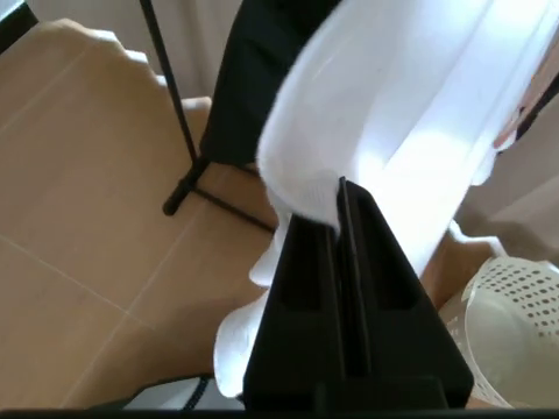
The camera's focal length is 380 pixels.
- measured depth of the spot at pixel [184, 90]: 1.47 m.
- the spot at pixel [219, 185] distance from the spot at pixel [179, 282]: 0.38 m.
- deeper object, the spot at pixel [219, 185] vs the spot at pixel [549, 350]: The spot at pixel [219, 185].
- sensor-to-spot at pixel [501, 199] distance: 1.07 m.
- which farther the spot at pixel [179, 282] or the spot at pixel [86, 91]: The spot at pixel [86, 91].
- distance between the spot at pixel [86, 91] and the spot at pixel [184, 90]: 0.43 m.
- the spot at pixel [12, 240] camera distance: 1.31 m.
